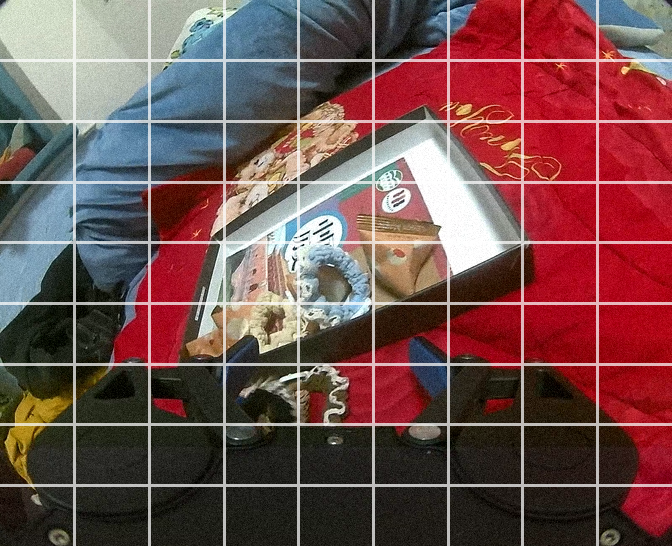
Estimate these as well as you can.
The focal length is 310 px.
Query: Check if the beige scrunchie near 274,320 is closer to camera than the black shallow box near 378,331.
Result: No
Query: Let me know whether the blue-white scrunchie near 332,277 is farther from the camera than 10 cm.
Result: Yes
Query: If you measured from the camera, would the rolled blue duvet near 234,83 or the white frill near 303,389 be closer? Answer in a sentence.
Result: Of the rolled blue duvet near 234,83 and the white frill near 303,389, the camera is closer to the white frill.
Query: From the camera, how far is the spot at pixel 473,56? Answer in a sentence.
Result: The spot at pixel 473,56 appears at a camera distance of 38.8 cm.
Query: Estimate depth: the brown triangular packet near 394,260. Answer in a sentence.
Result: Relative to the camera, the brown triangular packet near 394,260 sits at a depth of 20.1 cm.
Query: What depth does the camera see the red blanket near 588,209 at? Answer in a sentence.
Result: In camera coordinates, the red blanket near 588,209 has a depth of 16.5 cm.
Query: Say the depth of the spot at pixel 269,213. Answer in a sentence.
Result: Looking through the camera, the spot at pixel 269,213 is about 38.4 cm away.
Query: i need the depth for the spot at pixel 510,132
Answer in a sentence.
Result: Along the camera's viewing axis, the spot at pixel 510,132 is 25.2 cm out.
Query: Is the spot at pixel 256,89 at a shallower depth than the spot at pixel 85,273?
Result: Yes
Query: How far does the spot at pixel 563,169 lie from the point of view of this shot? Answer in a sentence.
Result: In this image, the depth of the spot at pixel 563,169 is roughly 19.5 cm.
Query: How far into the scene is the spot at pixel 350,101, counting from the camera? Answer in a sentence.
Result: The spot at pixel 350,101 has a depth from the camera of 52.3 cm.
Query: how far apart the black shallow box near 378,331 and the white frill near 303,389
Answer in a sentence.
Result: The Euclidean distance from the black shallow box near 378,331 to the white frill near 303,389 measures 7.3 cm.
